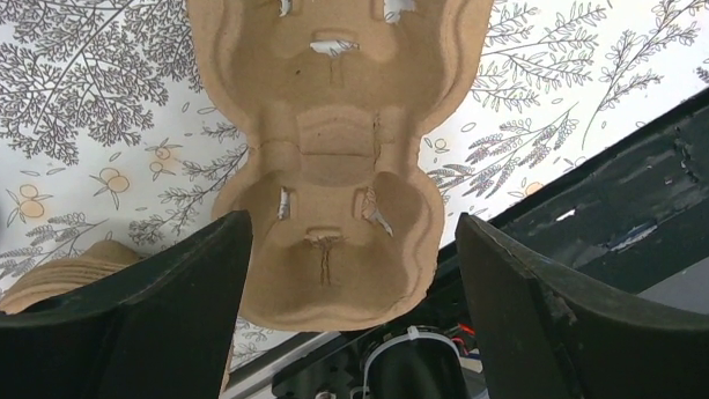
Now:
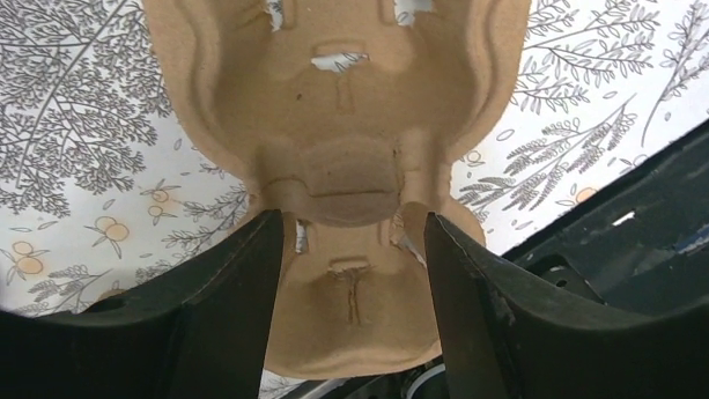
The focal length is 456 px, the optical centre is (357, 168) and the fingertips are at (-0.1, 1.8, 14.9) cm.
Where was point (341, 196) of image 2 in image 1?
[327, 156]
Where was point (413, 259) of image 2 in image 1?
[382, 230]
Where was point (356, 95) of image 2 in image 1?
[346, 75]
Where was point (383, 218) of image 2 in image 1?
[360, 180]
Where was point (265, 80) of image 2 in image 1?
[271, 55]
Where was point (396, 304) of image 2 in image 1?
[363, 271]
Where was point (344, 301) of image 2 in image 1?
[317, 263]
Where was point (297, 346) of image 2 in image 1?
[272, 300]
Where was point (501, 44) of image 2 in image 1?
[466, 39]
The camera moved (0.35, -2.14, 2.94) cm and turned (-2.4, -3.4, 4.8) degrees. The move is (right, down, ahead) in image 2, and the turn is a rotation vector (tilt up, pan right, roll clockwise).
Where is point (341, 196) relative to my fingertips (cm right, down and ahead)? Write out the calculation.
Same point in image 1: (327, 156)
Lens distortion: small
With the camera's turn undone = (327, 156) rotated by (2.4, 3.4, -4.8) degrees = (352, 138)
Parallax in y = 138 − 196 = -58 px
Pixels from centre = 138 − 168 = -30 px
Depth = (focal length × move down − pixels from centre × move ahead) ÷ parallax = (456 × (-2.14) − (-30) × 2.94) ÷ (-58) = (-975.84 − (-88.2)) ÷ (-58) = -887.64 ÷ (-58) = 15.3 cm
Right of the camera = (x − centre x) × depth ÷ focal length = (341 − 357) × 15.3 ÷ 456 = -0.5 cm
Down from the camera = (y − centre y) × depth ÷ focal length = (196 − 168) × 15.3 ÷ 456 = 0.9 cm
From the fingertips = (right, down, depth) − fingertips = (-0.5, 0.9, 15.3) − (-0.1, 1.8, 14.9) = (-0.4, -0.9, 0.4) cm
Between the fingers? maybe
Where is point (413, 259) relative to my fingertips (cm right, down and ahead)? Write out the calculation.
Same point in image 1: (382, 230)
Lens distortion: small
With the camera's turn undone = (382, 230) rotated by (2.4, 3.4, -4.8) degrees = (413, 208)
Parallax in y = 208 − 259 = -51 px
Pixels from centre = 208 − 168 = 40 px
Depth = (focal length × move down − pixels from centre × move ahead) ÷ parallax = (456 × (-2.14) − 40 × 2.94) ÷ (-51) = (-975.84 − 117.6) ÷ (-51) = -1093.44 ÷ (-51) = 21.4 cm
Right of the camera = (x − centre x) × depth ÷ focal length = (413 − 357) × 21.4 ÷ 456 = 2.6 cm
Down from the camera = (y − centre y) × depth ÷ focal length = (259 − 168) × 21.4 ÷ 456 = 4.3 cm
From the fingertips = (right, down, depth) − fingertips = (2.6, 4.3, 21.4) − (-0.1, 1.8, 14.9) = (2.7, 2.5, 6.5) cm
Between the fingers? no
